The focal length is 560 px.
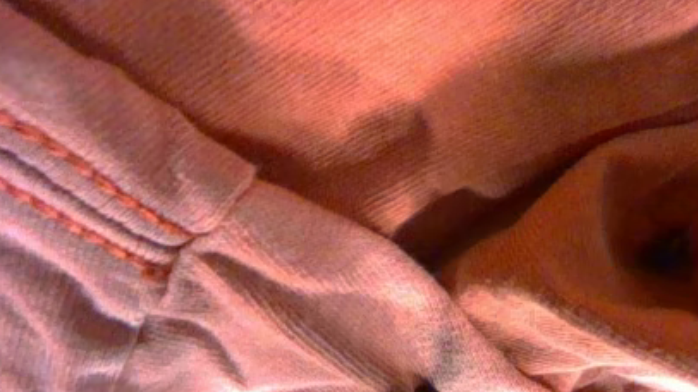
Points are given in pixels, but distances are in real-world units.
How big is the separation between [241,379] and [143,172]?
0.128ft

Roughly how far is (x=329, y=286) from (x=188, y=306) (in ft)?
0.061

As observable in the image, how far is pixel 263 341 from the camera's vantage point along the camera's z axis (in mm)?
82

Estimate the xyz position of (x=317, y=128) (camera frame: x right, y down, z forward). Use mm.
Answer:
(-4, -8, 71)

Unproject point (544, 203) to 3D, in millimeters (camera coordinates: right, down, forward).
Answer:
(28, 1, 77)

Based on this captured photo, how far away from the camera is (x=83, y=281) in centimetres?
7.0

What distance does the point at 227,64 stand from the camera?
0.064m

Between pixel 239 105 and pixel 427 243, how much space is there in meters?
0.036

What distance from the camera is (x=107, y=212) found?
0.065m

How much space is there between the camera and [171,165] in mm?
65

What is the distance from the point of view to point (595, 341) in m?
0.074

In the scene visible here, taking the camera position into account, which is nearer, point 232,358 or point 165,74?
point 165,74

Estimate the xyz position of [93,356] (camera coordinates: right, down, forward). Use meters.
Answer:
(-0.033, 0.021, 0.076)

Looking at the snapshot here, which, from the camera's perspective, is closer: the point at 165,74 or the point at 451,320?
the point at 165,74

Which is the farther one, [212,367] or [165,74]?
[212,367]

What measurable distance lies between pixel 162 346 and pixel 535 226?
5.4cm

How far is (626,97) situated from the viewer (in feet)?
0.241

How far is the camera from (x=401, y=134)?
0.243 feet

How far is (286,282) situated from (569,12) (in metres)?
0.050

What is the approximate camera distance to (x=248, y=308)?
0.077 m

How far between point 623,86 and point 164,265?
0.064 meters
